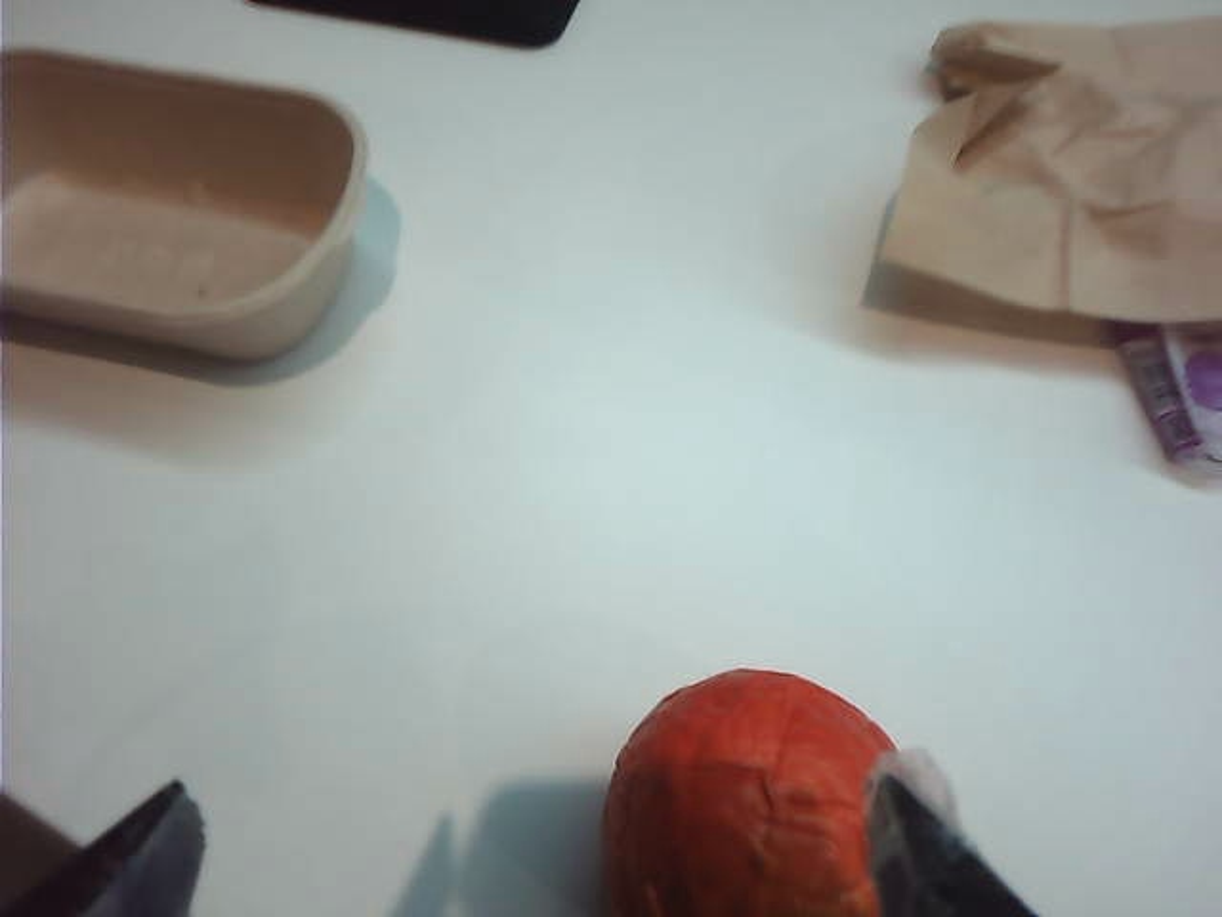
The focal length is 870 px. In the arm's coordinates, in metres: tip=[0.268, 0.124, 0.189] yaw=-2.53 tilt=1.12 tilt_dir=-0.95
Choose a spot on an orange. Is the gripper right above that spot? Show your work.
Orange: pixel (743, 793)
Going straight down, the gripper lands: below the image
Offset right in the image ≈ 0.032 m
Offset up in the image ≈ 0.019 m
Image right, in the arm's axes = (cos(yaw), sin(yaw)) = (cos(-2.53), sin(-2.53)) = (-0.819, -0.574)
Image up, in the arm's axes = (-sin(yaw), cos(yaw)) = (0.574, -0.819)
Move = offset right * image right + offset up * image up = 0.032 * (-0.819, -0.574) + 0.019 * (0.574, -0.819) = (-0.015, -0.034) m
Target = tip + move = (0.268, 0.124) + (-0.015, -0.034) = (0.253, 0.090) m
Distance to move = sqrt((-0.015)^2 + (-0.034)^2) = 0.037 m
Lined up (within 0.02 m)? 0.037 >= 0.02, so no
